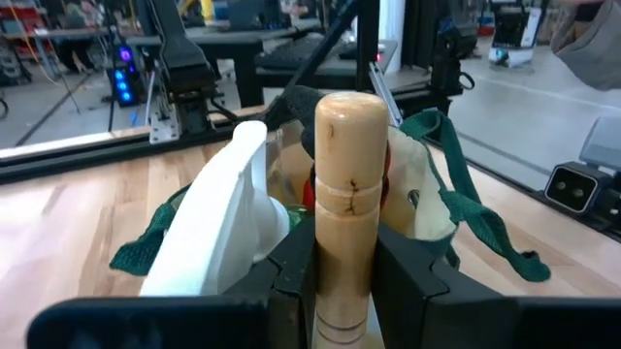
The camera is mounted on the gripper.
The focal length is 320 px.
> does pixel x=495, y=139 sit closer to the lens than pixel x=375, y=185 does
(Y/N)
N.
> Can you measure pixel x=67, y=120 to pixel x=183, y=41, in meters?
3.75
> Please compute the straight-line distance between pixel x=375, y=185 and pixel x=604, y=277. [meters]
0.33
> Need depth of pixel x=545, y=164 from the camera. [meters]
2.21
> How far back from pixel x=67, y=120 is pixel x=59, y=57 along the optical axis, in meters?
1.05
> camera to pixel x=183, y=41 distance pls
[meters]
0.52
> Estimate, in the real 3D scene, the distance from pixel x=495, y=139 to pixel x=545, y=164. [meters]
0.48
